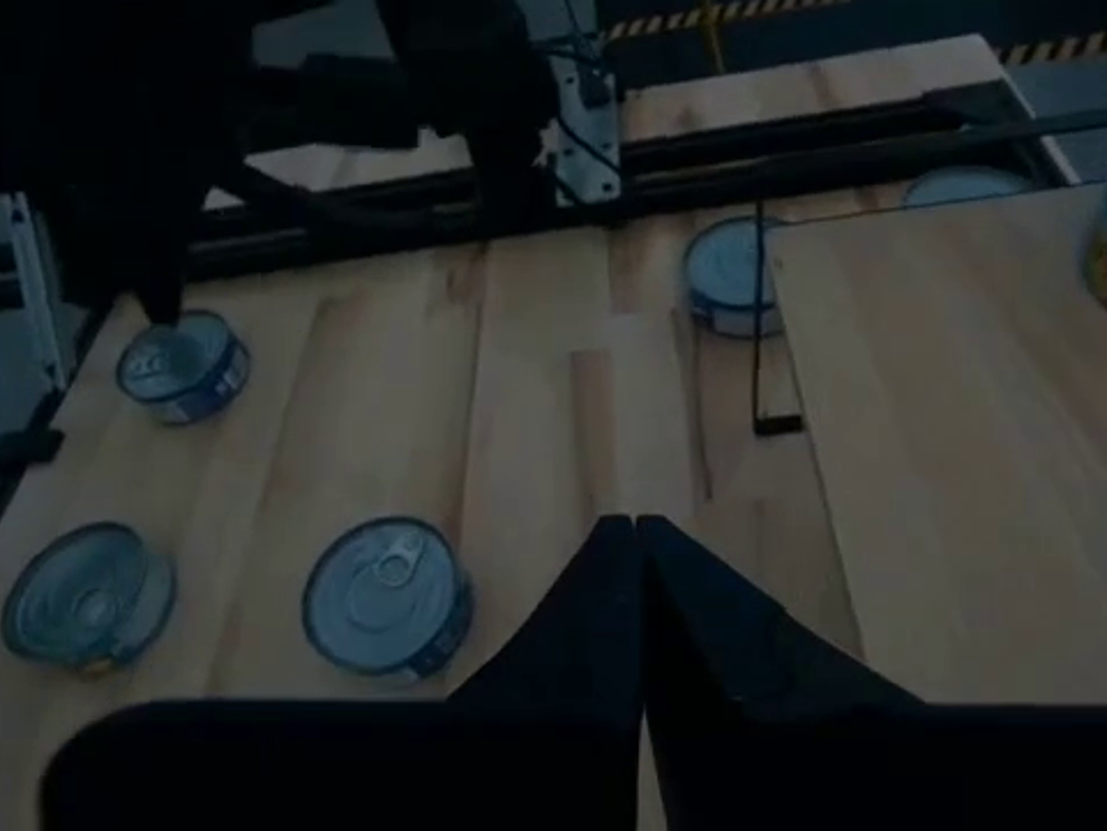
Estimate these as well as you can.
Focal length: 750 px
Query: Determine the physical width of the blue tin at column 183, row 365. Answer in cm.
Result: 7.9 cm.
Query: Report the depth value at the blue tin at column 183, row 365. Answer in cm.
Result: 52.4 cm.
